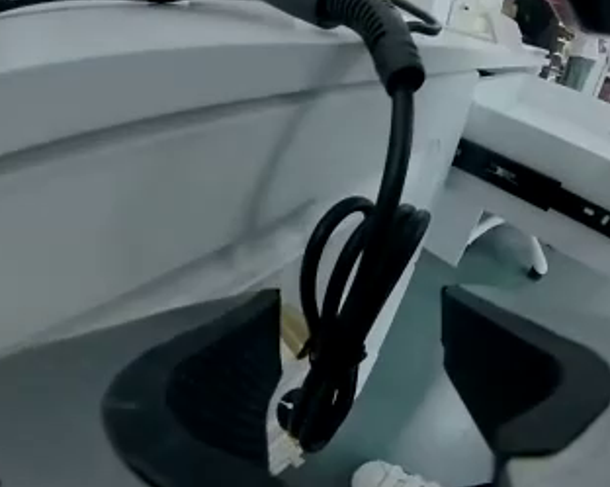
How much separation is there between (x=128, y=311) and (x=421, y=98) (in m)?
0.167

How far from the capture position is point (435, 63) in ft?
0.409

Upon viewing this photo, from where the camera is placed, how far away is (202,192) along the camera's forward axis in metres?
0.083

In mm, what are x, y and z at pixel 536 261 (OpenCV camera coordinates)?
(930, 132, 1017)

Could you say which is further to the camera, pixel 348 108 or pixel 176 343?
pixel 348 108

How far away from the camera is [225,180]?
0.086 meters

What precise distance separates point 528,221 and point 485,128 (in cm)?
9.9

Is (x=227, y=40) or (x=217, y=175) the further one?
(x=217, y=175)

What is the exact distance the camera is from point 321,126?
0.097 metres

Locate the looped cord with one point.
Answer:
[350,294]

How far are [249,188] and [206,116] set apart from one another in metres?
0.029

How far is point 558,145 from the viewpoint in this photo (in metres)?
0.177

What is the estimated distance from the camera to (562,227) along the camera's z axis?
8.09 inches

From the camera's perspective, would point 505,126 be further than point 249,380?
Yes

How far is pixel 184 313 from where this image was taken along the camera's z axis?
0.255 ft

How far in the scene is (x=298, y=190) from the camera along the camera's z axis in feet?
0.360

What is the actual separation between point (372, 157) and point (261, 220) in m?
0.056

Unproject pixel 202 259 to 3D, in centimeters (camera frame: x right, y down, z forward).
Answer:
(-3.4, 0.6, 10.0)
